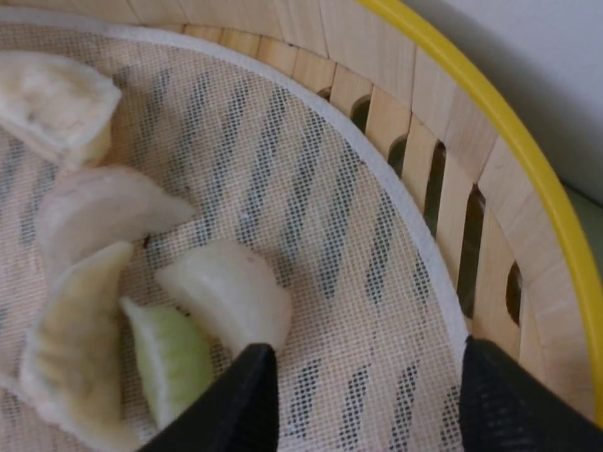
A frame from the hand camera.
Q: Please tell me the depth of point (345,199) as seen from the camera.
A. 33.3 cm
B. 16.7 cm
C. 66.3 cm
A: B
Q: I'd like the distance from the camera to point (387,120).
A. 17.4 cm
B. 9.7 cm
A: A
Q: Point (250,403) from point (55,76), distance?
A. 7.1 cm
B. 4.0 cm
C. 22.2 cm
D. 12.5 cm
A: D
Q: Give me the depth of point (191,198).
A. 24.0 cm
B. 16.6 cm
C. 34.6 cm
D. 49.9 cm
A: B
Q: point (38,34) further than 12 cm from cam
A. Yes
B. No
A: A
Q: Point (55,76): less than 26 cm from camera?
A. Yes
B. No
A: A
